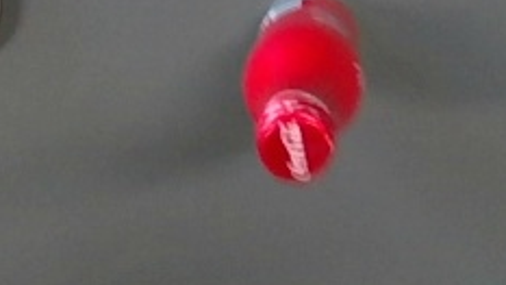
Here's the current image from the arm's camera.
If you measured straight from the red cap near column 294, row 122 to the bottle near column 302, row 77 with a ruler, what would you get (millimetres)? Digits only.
38
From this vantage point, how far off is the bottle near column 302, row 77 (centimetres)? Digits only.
31.4
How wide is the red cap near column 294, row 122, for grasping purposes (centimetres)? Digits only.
2.6
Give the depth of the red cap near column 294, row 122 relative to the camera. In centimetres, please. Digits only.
27.9
